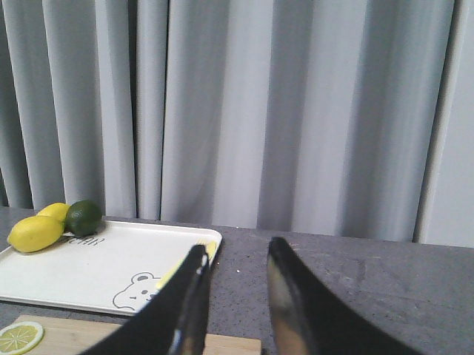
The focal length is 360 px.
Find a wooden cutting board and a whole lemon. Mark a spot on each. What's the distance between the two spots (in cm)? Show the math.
Wooden cutting board: pixel (68, 336), depth: about 45.7 cm
Whole lemon: pixel (37, 232), depth: about 65.2 cm
Gap across the image: about 17.2 cm
Depth gap = 65.2 - 45.7 = 19.5 cm
Total distance = sqrt(gap across the image^2 + depth gap^2) = sqrt(17.2^2 + 19.5^2) = 26.0 cm
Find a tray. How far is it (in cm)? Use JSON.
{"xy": [107, 271], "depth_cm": 61.5}
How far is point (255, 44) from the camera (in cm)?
69.9
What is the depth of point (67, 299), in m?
0.55
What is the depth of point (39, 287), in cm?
57.1
